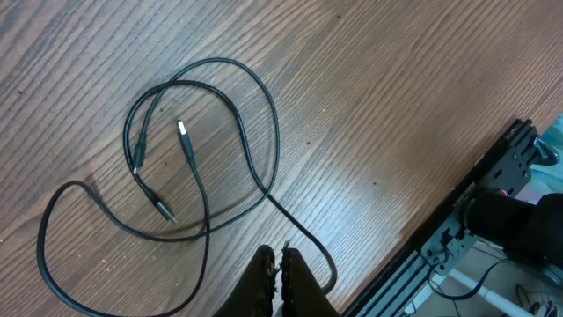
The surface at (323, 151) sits 0.342 m from the camera.
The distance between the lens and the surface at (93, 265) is 0.293 m.
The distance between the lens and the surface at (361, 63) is 0.336 m.
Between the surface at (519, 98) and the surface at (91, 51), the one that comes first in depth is the surface at (91, 51).
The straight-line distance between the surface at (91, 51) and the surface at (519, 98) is 0.548 m.
